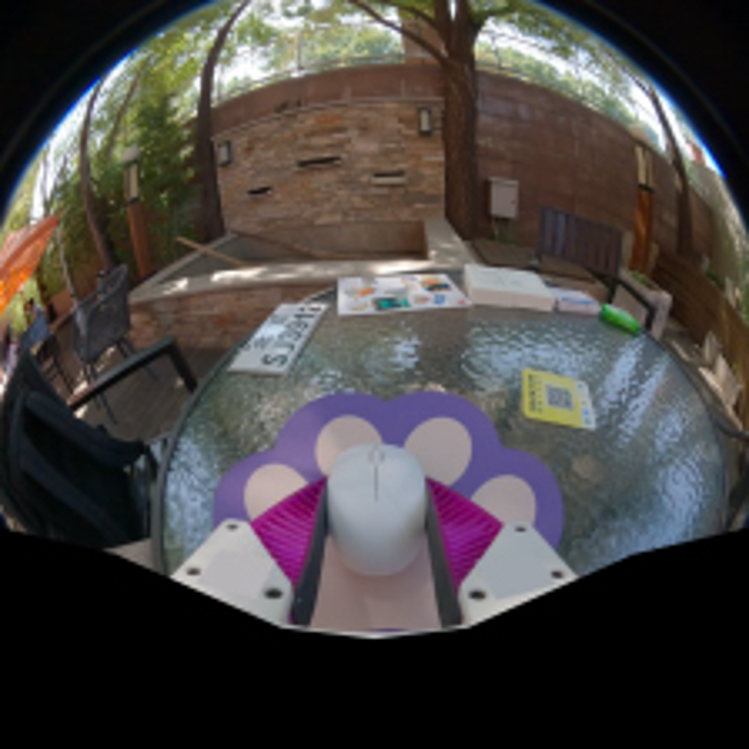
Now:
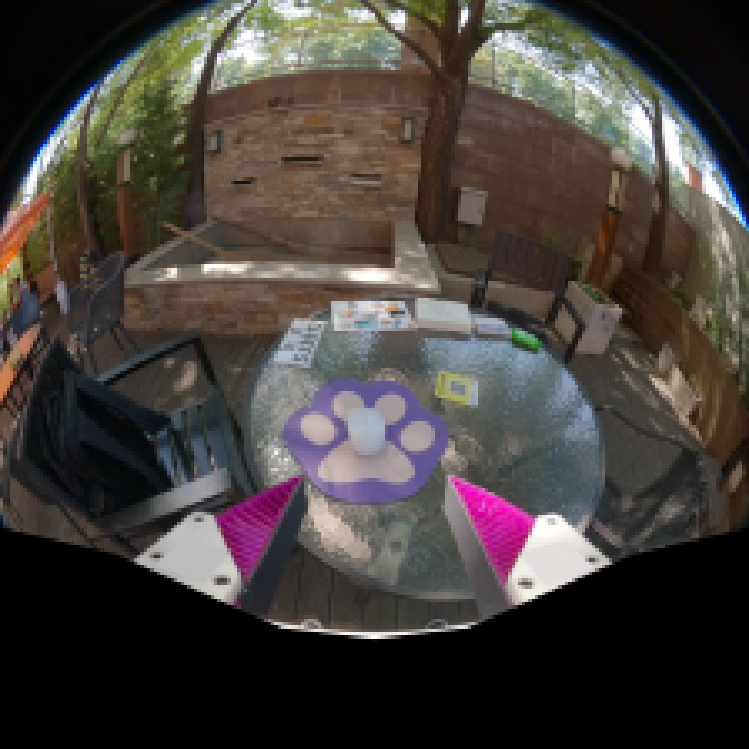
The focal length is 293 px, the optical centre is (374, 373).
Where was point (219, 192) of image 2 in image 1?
[235, 204]
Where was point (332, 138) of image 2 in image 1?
[347, 137]
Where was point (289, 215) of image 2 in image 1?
[311, 222]
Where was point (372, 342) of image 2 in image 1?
[402, 329]
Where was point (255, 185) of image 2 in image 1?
[272, 193]
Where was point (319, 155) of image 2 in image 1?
[335, 156]
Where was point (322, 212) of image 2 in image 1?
[346, 216]
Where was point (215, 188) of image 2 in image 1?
[231, 200]
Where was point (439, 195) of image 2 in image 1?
[468, 187]
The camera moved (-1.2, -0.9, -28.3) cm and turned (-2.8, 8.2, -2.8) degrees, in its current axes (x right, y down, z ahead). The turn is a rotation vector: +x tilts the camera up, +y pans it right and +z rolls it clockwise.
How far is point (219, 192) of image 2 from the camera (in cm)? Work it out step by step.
In image 1: (235, 204)
Lens distortion: too large to triangulate
Estimated depth ~ 265.2 cm
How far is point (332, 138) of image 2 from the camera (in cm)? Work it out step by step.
In image 1: (347, 137)
Lens distortion: too large to triangulate
Estimated depth ~ 232.0 cm
